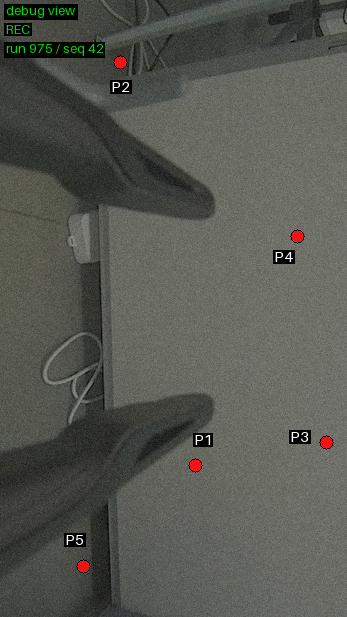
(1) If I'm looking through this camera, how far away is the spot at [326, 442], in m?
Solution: around 0.677 meters
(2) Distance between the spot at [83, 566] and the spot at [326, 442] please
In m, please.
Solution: around 0.561 meters
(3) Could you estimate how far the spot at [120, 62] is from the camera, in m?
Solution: around 1.049 meters
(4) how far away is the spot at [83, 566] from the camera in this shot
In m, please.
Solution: around 0.914 meters
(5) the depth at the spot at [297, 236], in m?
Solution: around 0.694 meters
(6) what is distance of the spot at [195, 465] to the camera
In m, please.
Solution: around 0.791 meters
